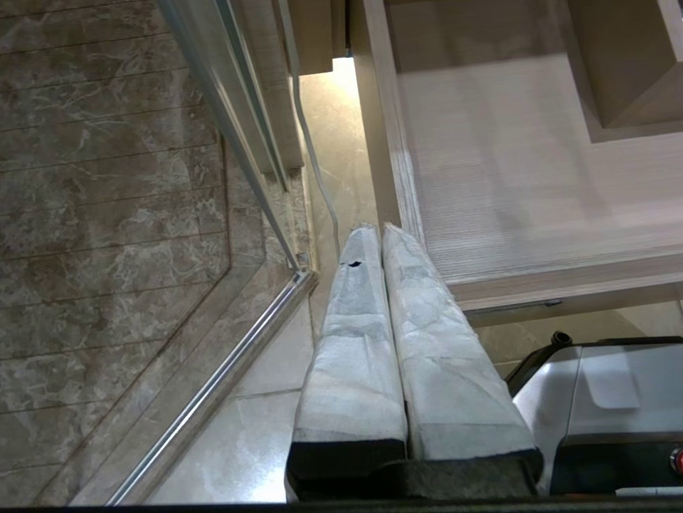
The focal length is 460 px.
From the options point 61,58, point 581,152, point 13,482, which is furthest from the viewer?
point 61,58

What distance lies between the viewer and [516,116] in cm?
53.9

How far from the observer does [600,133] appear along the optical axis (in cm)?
53.3

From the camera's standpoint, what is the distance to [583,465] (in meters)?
0.458

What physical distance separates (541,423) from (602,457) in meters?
0.066

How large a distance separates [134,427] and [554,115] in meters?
0.697

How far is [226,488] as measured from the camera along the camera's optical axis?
2.162ft

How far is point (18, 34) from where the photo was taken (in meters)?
0.861

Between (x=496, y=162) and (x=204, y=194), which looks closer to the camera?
(x=496, y=162)

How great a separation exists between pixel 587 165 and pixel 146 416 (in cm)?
66.9

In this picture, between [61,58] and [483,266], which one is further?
[61,58]

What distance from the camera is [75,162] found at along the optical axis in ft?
2.603

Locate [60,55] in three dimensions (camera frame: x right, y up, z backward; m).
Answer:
(-0.522, 0.369, -0.848)

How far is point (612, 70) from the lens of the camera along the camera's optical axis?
0.500 m

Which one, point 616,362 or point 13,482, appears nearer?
point 616,362

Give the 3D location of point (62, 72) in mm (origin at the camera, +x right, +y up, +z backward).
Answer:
(-512, 336, -840)

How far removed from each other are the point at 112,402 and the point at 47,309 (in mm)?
184

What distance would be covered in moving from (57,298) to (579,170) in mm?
759

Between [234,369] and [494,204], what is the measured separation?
0.436 m

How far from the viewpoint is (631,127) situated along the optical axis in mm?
535

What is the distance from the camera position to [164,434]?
0.651 m

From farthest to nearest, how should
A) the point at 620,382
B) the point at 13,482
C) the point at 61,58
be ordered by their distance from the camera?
the point at 61,58, the point at 13,482, the point at 620,382

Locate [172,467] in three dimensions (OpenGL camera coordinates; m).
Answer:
(-0.251, -0.310, -0.665)
